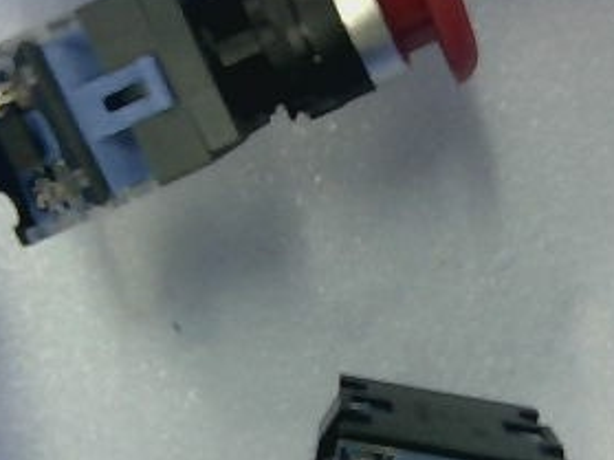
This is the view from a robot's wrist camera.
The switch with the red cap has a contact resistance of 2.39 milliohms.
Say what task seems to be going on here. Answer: No action is visible, but the parts may be laid out for a robot or hand-held gripper to pick up or sort.
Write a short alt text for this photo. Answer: A push-button switch with a red cap and part of a black component lie on a pale, speckled surface.
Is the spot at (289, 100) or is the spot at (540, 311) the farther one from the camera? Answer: The spot at (540, 311).
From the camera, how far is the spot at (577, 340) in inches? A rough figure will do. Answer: ~8 in.
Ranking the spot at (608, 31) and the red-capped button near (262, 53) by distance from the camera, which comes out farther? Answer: The spot at (608, 31).
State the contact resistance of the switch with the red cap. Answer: Its contact resistance is 2.39 milliohms.
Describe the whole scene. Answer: A push-button switch with a red cap, a black and grey body and a blue section lies at an angle across the upper left. Part of a dark, angular component shows at the bottom edge. Both are on a pale, slightly sparkling surface with soft shadows.
